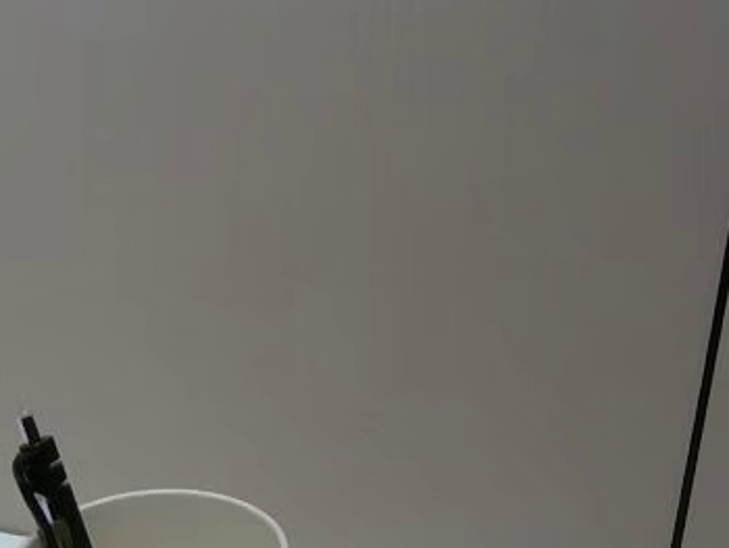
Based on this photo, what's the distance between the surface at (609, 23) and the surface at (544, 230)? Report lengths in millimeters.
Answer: About 84 mm.
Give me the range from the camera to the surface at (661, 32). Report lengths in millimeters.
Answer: About 328 mm.
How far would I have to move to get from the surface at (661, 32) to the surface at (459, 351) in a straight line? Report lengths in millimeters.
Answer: About 154 mm.
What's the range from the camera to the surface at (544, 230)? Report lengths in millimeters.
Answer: About 357 mm.
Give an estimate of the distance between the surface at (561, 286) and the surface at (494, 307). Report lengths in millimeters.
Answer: About 30 mm.
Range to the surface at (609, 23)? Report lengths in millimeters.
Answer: About 332 mm.
